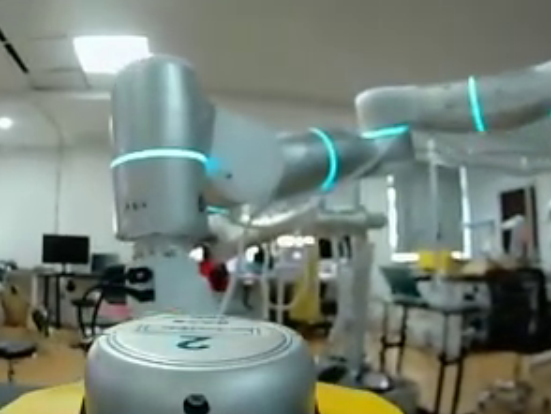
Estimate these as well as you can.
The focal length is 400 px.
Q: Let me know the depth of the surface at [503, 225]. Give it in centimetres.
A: 489 cm.
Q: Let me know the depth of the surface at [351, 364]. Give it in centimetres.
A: 216 cm.
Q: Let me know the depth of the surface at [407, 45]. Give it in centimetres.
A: 303 cm.
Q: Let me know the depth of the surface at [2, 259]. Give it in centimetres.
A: 386 cm.
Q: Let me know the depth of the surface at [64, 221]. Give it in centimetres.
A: 417 cm.
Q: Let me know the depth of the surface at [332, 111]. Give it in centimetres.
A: 440 cm.
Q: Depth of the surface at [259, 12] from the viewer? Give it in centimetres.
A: 258 cm.
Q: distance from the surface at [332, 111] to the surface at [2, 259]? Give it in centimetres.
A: 424 cm.
